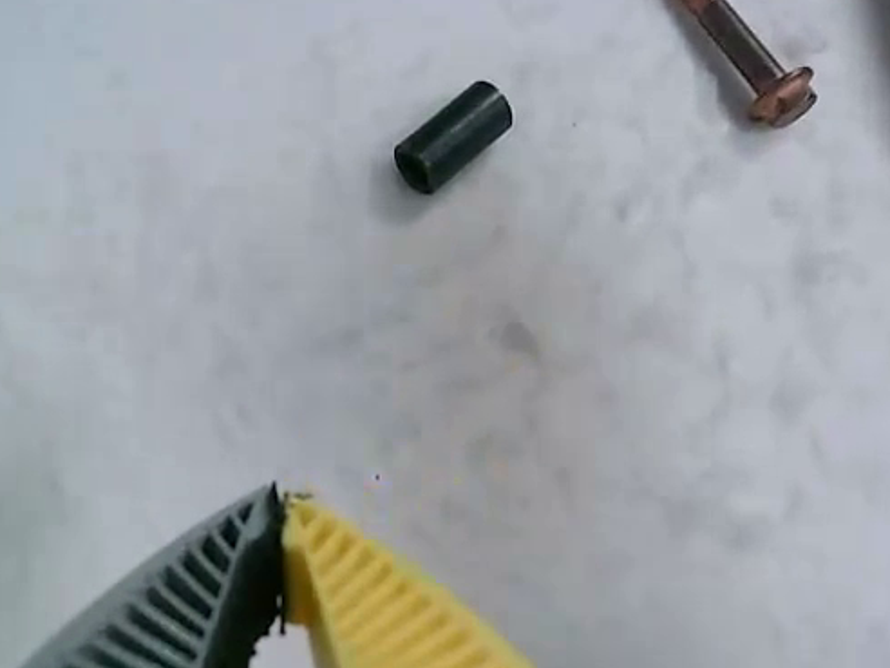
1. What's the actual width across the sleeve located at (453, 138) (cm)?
around 1.7 cm
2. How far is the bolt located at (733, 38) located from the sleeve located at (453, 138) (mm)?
around 102 mm
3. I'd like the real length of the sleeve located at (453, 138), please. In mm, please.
around 38 mm
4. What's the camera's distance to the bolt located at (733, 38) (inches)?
around 10.3 in
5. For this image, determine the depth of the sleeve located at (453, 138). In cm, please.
around 24.1 cm
